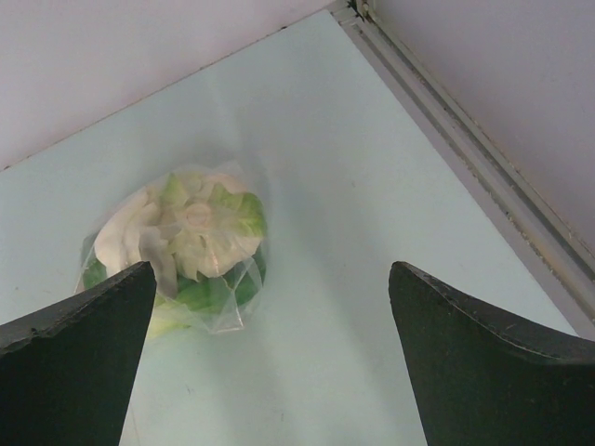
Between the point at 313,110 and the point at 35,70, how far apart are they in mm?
413

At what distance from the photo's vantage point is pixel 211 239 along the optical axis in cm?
38.9

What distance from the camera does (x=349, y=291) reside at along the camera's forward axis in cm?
42.2

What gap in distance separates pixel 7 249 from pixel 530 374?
680mm

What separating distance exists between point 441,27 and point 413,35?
75 mm

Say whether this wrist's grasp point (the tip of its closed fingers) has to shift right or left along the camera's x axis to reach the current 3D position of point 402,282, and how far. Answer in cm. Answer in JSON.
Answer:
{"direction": "right", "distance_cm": 4.5}

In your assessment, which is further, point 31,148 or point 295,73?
point 31,148

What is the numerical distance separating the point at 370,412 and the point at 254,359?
12.4cm

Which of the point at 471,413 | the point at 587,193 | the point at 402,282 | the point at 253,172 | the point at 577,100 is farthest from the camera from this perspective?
the point at 253,172

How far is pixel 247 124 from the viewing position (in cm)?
56.4

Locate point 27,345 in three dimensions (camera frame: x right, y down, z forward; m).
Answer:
(-0.051, 0.023, 0.071)

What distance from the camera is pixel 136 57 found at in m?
0.61

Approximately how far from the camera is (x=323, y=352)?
399mm

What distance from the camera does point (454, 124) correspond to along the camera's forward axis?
49.8cm

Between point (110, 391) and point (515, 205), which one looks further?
point (515, 205)

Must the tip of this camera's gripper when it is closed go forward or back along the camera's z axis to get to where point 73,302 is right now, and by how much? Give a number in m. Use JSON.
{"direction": "back", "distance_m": 0.050}

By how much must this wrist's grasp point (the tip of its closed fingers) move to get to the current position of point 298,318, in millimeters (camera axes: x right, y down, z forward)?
(10, 82, 271)

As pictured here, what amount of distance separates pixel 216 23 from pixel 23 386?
648 mm

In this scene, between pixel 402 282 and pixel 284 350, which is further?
pixel 284 350

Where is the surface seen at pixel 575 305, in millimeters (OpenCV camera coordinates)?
(251, 75, 376)

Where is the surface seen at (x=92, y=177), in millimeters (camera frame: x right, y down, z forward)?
(-314, -70, 591)

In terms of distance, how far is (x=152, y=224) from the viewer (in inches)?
15.14

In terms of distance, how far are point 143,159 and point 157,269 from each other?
0.885 feet

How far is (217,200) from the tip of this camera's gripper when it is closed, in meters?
0.27

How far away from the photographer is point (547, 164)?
0.42m

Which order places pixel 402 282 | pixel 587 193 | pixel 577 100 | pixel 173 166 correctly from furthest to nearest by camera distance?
pixel 173 166 > pixel 587 193 > pixel 577 100 > pixel 402 282

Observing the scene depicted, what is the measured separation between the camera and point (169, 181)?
1.360 ft
